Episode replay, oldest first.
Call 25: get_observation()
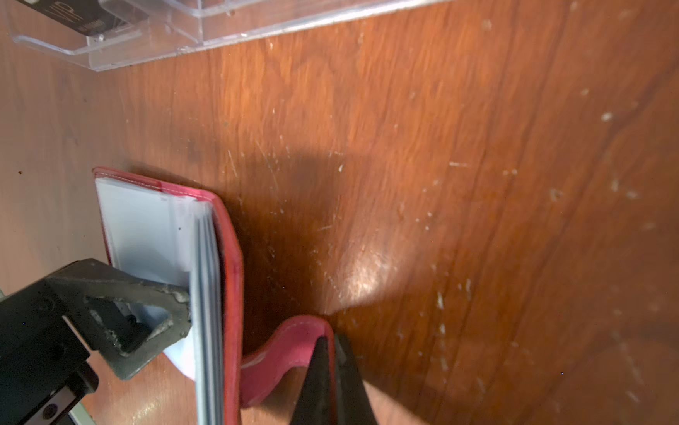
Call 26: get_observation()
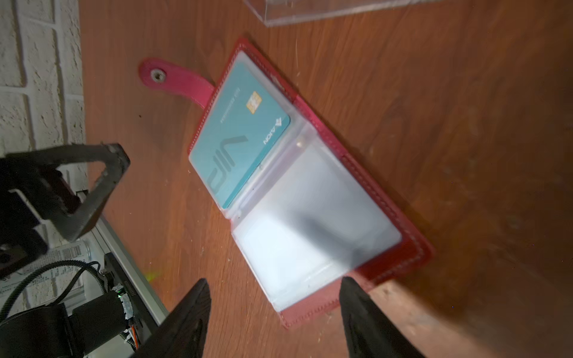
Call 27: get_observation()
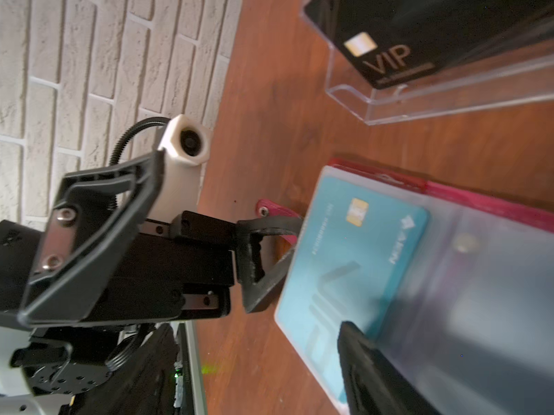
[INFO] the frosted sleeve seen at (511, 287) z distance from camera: 7.3cm
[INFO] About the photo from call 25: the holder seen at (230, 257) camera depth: 10.2cm
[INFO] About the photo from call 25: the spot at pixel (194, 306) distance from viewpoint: 10.4cm
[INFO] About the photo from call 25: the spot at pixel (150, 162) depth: 13.3cm
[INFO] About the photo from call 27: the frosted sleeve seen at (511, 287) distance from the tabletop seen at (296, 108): 16.4cm
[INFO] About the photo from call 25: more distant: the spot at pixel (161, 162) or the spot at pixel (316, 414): the spot at pixel (161, 162)
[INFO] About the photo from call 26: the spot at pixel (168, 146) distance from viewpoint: 21.4cm
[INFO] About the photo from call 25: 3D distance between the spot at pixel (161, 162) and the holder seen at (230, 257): 6.7cm
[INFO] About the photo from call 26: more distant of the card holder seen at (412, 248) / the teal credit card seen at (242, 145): the teal credit card
